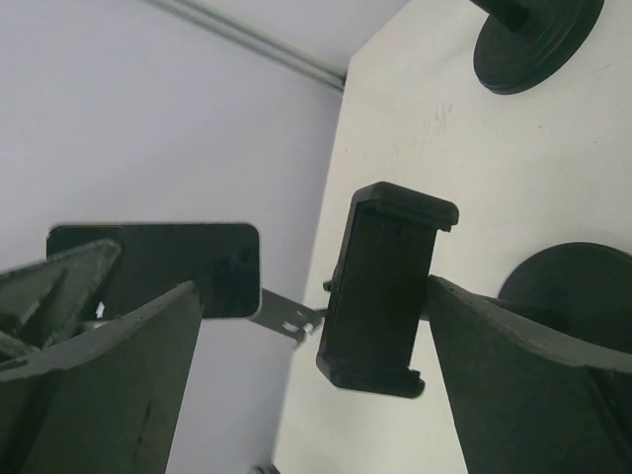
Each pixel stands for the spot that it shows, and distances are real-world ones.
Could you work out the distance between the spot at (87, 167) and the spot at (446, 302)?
60.2 centimeters
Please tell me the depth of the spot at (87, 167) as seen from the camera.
57.0 centimeters
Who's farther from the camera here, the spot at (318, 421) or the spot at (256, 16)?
the spot at (256, 16)
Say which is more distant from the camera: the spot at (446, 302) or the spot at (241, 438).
the spot at (241, 438)
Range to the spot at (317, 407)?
50.6 centimeters
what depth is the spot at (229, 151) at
67.0 centimeters
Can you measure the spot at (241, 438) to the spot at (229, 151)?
49.0 centimeters
